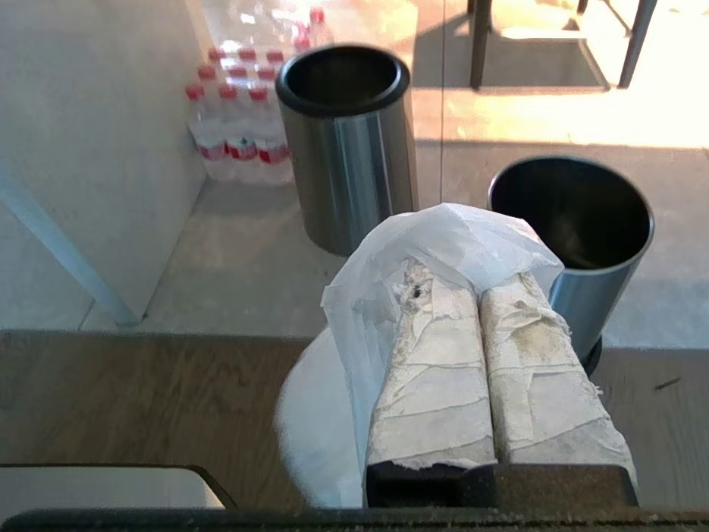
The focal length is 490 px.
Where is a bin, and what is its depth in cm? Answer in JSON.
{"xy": [342, 83], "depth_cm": 86.1}
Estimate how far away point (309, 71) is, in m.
0.832
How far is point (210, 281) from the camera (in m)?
0.925
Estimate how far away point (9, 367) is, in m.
0.821
